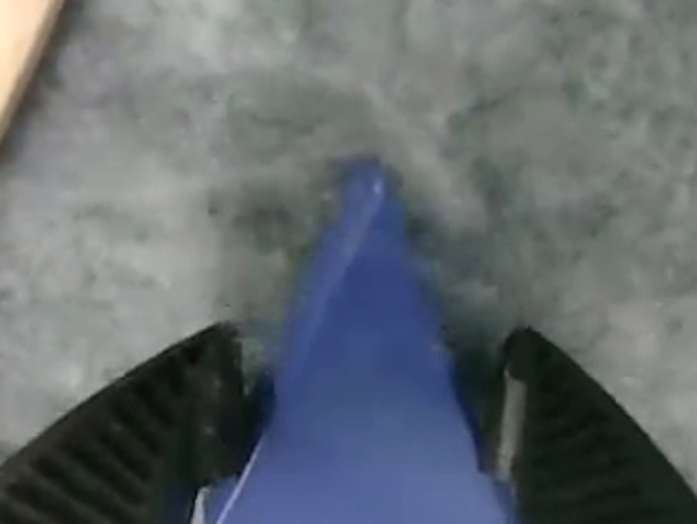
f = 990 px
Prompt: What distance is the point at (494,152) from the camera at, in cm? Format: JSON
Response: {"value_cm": 11.3}

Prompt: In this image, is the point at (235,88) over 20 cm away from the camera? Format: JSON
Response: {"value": false}

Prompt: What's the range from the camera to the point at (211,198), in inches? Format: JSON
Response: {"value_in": 4.5}

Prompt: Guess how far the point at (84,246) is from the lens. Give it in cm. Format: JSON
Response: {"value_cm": 11.8}

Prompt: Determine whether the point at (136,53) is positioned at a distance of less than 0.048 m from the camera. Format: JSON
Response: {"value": false}

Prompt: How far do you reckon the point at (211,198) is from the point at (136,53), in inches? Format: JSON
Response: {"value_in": 0.7}

